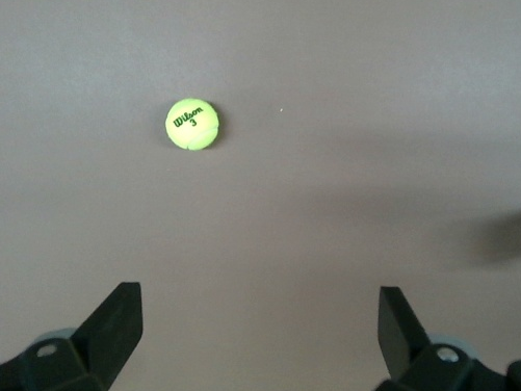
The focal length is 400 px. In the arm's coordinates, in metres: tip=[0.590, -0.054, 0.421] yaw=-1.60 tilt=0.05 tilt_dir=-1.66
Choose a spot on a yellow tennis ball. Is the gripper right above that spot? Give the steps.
Yellow tennis ball: at (191, 125)
Where the gripper would land: (263, 172)
Offset right in the picture ~ -0.089 m
Offset up in the picture ~ 0.072 m
Picture right, in the arm's axes = (cos(yaw), sin(yaw)) = (cos(-1.60), sin(-1.60)) = (-0.029, -1.000)
Picture up, in the arm's axes = (-sin(yaw), cos(yaw)) = (1.000, -0.029)
Move = offset right * picture right + offset up * picture up = -0.089 * (-0.029, -1.000) + 0.072 * (1.000, -0.029) = (0.075, 0.087) m
Goal = tip + move = (0.590, -0.054) + (0.075, 0.087) = (0.665, 0.033) m
Length of the move = sqrt(0.075**2 + 0.087**2) = 0.115 m
Lined up (within 0.02 m)? 0.115 >= 0.02, so no
